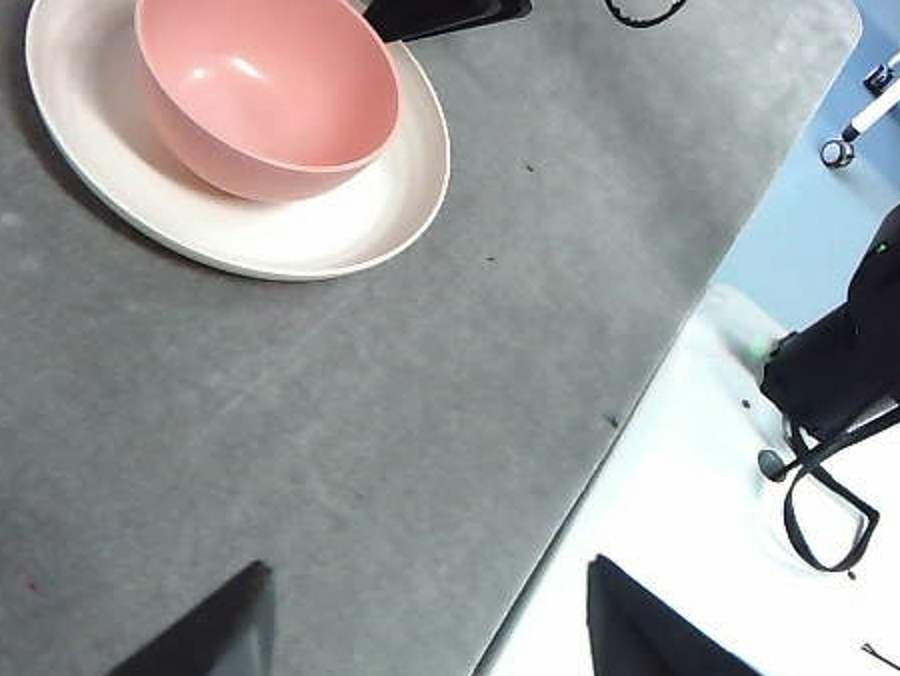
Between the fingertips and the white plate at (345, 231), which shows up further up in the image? The white plate at (345, 231)
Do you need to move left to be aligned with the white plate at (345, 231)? Yes
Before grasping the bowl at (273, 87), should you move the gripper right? No
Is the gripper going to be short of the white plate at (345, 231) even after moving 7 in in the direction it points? Yes
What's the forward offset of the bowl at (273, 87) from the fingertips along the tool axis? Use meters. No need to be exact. Approximately 0.37 m
